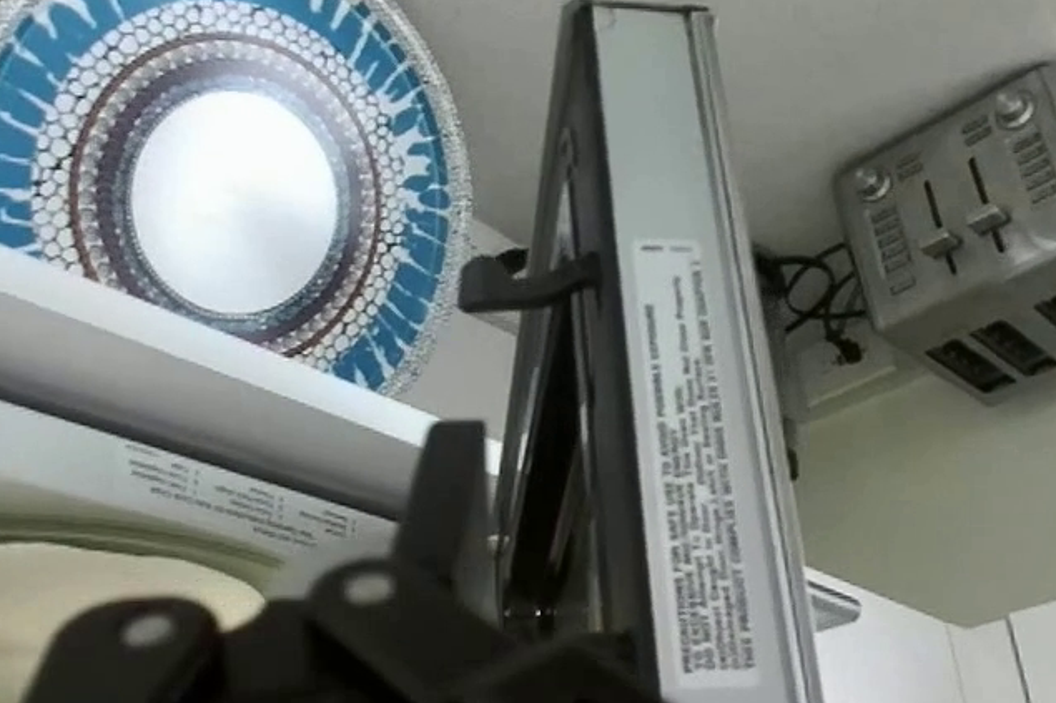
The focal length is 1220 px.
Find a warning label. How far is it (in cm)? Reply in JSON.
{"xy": [692, 512], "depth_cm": 24.0}
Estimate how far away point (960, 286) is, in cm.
108.4
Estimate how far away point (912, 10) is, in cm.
104.7
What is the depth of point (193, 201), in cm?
90.0
